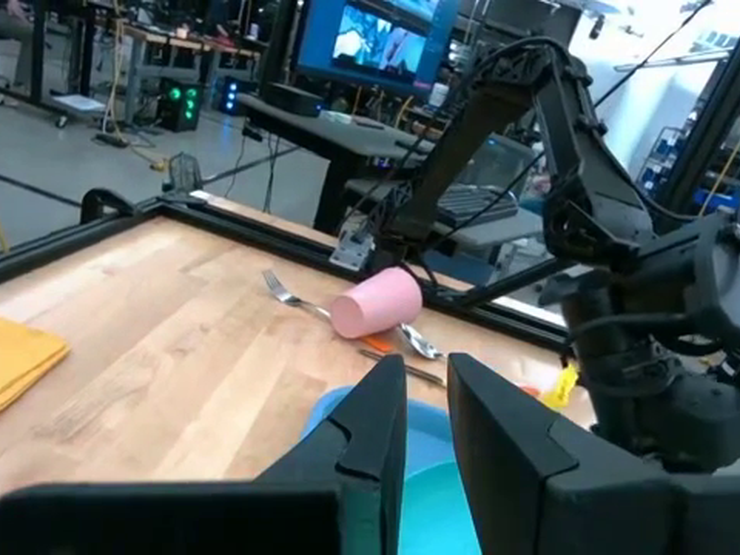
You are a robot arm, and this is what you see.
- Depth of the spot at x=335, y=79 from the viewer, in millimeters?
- Around 1268 millimeters.
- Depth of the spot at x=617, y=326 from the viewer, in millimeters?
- Around 326 millimeters.
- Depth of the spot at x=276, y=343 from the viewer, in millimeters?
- Around 566 millimeters.
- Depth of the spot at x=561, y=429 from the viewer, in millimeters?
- Around 69 millimeters.
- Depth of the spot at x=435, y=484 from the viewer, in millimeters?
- Around 408 millimeters.
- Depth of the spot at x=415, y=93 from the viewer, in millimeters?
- Around 1574 millimeters.
